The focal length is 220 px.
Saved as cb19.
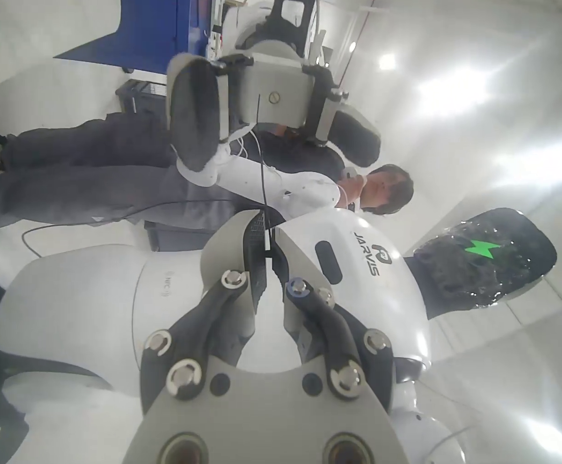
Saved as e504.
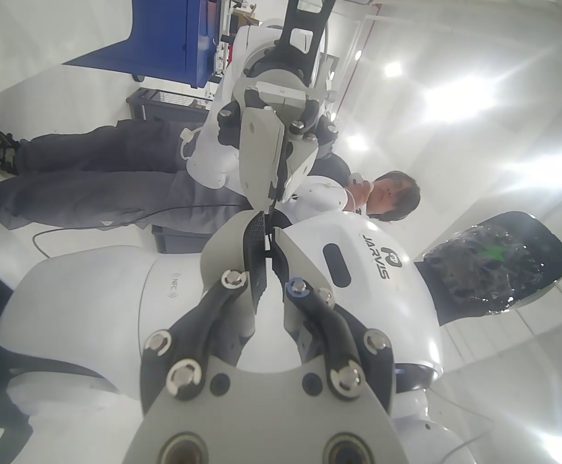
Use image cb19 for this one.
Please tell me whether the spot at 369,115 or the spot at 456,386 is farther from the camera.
The spot at 369,115
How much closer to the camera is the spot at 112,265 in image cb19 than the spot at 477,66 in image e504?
331.3 centimeters
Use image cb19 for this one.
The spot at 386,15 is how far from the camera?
Approx. 481.9 centimeters
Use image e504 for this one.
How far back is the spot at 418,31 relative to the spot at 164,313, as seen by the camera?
Approx. 412.9 centimeters
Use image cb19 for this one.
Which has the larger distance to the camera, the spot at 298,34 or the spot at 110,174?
The spot at 110,174
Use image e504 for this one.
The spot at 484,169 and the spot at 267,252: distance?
Approx. 515.8 centimeters
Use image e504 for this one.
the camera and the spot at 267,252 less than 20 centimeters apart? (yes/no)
Yes
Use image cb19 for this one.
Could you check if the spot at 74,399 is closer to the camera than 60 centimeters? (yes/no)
Yes
